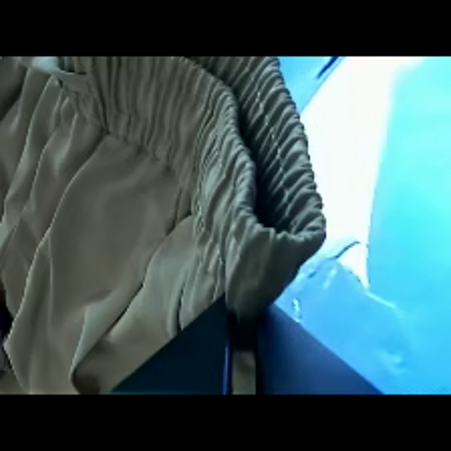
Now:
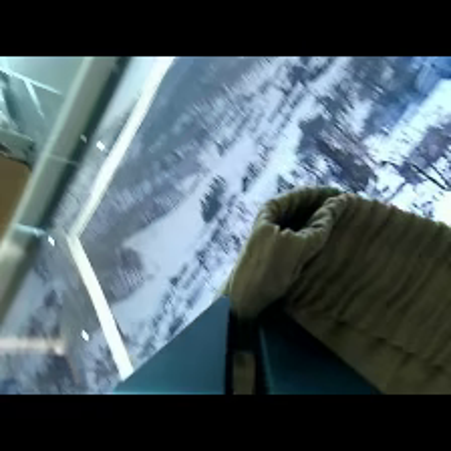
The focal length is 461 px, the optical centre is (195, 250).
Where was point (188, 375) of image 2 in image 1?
on the gripper
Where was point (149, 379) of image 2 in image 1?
on the gripper
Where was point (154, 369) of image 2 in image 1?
on the gripper
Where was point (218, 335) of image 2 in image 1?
on the gripper
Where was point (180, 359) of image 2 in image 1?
on the gripper
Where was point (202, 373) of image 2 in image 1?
on the gripper
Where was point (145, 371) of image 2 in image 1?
on the gripper
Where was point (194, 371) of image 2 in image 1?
on the gripper
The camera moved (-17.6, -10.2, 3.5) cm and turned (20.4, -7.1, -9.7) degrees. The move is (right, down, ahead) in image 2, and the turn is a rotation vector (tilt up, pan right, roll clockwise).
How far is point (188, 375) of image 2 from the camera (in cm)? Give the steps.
Same point in image 1: it moves with the camera, so can't triangulate
Depth by eye ≈ 10.5 cm
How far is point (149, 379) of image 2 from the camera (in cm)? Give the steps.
Same point in image 1: it moves with the camera, so can't triangulate
Depth by eye ≈ 10.4 cm
